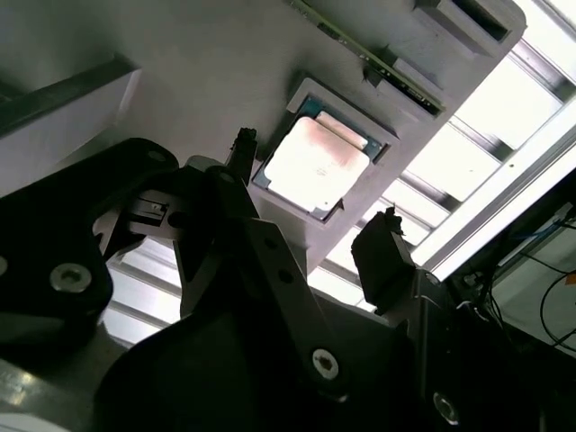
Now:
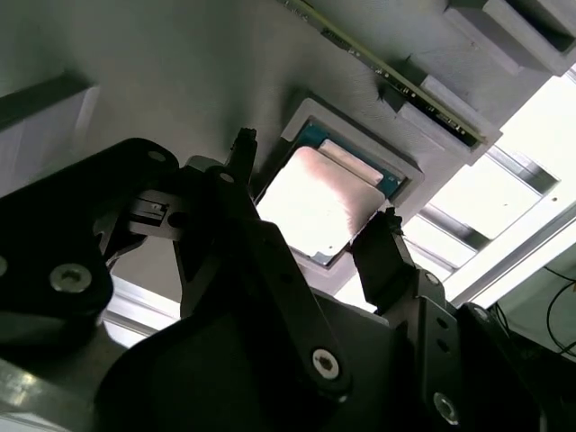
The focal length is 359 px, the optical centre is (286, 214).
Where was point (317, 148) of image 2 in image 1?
[314, 118]
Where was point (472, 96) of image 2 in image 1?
[437, 77]
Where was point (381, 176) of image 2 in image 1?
[366, 142]
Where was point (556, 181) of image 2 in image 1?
[512, 150]
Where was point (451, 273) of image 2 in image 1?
[429, 232]
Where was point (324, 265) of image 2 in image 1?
[321, 220]
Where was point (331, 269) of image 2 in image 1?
[327, 223]
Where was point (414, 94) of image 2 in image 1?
[389, 73]
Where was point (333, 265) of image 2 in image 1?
[329, 220]
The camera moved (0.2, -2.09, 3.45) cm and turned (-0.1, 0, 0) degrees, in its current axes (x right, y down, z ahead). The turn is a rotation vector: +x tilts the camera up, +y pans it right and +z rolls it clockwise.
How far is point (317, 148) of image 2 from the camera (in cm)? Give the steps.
Match in image 1: (314, 118)
Lens distortion: small
With the camera's turn undone = (314, 118) rotated by (0.1, 0, 0) degrees = (314, 117)
Parallax in y = 117 − 148 = -31 px
Pixels from centre = 117 − 214 = -97 px
Depth = (focal length × move down − pixels from centre × move ahead) ÷ parallax = (359 × (-2.09) − (-97) × 3.45) ÷ (-31) = (-750.31 − (-334.65)) ÷ (-31) = -415.66 ÷ (-31) = 13.4 cm
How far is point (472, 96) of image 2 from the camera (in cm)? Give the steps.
Match in image 1: (437, 77)
Lens distortion: small
With the camera's turn undone = (437, 77) rotated by (0.1, 0, 0) degrees = (437, 76)
Parallax in x = 437 − 472 = -35 px
Pixels from centre = 437 − 286 = 151 px
Depth = (focal length × move right − pixels from centre × move ahead) ÷ parallax = (359 × 0.2 − 151 × 3.45) ÷ (-35) = (71.8 − 520.95) ÷ (-35) = -449.15 ÷ (-35) = 12.8 cm
